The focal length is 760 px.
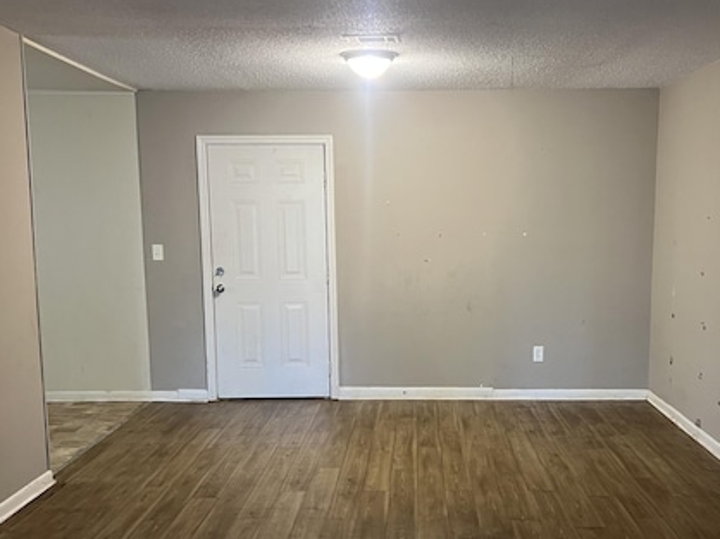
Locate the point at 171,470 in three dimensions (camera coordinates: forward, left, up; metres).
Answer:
(4.28, 1.05, -1.13)

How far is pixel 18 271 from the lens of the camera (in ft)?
12.6

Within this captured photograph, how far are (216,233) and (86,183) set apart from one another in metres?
0.98

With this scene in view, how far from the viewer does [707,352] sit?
444cm

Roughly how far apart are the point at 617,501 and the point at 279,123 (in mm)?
3537

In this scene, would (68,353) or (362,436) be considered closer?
(362,436)

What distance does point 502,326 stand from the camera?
5.67m

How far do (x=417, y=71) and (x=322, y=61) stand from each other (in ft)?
2.18

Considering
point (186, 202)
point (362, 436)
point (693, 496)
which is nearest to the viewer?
point (693, 496)

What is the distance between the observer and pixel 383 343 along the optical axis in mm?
5759

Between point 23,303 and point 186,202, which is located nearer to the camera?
point 23,303

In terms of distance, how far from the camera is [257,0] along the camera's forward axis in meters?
3.20

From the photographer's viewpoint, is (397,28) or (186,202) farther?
(186,202)

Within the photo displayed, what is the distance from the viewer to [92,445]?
15.8 ft

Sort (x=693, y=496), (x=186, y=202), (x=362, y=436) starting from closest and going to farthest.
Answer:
(x=693, y=496), (x=362, y=436), (x=186, y=202)

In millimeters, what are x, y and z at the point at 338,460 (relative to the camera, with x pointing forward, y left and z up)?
(4371, 124, -1107)

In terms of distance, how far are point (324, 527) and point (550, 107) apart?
11.5 feet

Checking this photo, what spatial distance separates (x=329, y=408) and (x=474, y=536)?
7.82 ft

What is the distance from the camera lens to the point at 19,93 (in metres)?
3.94

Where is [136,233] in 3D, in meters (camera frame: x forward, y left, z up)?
(5.77, 1.63, 0.26)

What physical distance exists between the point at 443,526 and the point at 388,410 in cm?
207

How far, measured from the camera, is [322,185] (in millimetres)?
5683

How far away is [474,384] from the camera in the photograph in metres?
5.71
